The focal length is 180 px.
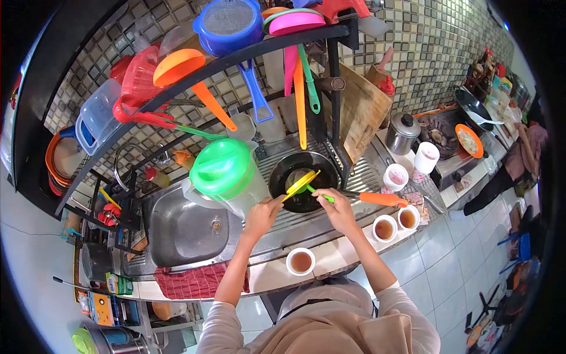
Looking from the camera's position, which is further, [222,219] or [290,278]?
[222,219]

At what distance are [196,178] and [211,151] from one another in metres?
0.08

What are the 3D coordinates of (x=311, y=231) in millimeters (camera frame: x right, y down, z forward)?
(111, 150, 536)

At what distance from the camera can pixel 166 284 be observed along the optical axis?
1.738 ft

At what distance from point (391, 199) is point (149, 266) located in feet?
3.08

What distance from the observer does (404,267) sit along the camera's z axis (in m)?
1.01

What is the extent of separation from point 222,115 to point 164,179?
2.250 feet

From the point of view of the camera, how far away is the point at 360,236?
35.9 centimetres

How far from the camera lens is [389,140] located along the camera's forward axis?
1.817 feet

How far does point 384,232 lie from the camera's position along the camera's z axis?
470 mm

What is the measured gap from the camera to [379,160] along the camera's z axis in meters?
0.57

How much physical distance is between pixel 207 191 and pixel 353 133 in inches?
15.12

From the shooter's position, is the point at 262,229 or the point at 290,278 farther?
the point at 290,278

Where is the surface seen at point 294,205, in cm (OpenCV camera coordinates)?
(5.7, 6.8, 54.0)

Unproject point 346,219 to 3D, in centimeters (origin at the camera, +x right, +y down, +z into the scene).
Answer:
(15.2, 7.9, 36.7)

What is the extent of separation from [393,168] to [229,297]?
56.4 centimetres

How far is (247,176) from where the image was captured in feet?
1.33

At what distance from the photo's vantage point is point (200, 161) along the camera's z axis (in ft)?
1.35

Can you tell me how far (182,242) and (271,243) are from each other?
49.0cm

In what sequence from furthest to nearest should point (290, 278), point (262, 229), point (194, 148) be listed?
point (194, 148) > point (290, 278) > point (262, 229)

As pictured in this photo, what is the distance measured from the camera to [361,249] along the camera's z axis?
352mm

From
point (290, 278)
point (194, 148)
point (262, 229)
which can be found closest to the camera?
point (262, 229)
